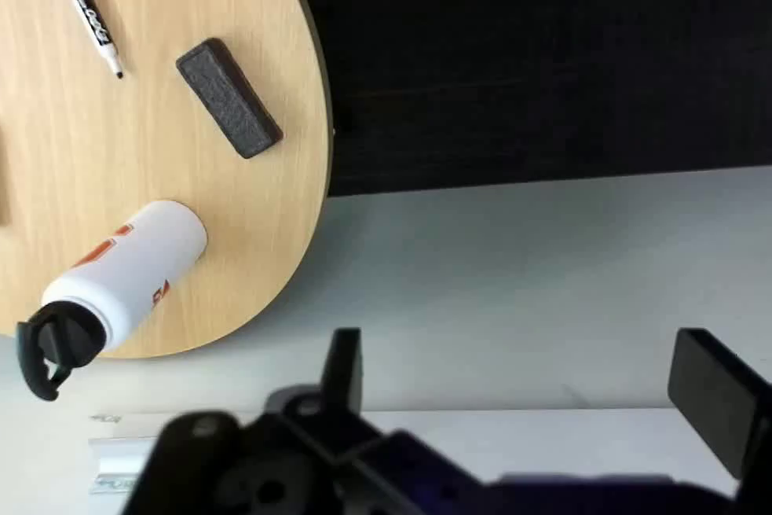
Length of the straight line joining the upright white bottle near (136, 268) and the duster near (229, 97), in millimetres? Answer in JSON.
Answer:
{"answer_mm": 213}
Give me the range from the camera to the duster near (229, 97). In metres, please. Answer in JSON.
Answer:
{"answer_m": 0.624}
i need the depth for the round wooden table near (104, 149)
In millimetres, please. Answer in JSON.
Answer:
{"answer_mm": 700}
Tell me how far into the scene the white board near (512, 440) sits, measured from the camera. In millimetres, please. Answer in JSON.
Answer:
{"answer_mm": 646}
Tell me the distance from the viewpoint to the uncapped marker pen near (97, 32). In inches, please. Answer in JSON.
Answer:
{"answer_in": 24.6}
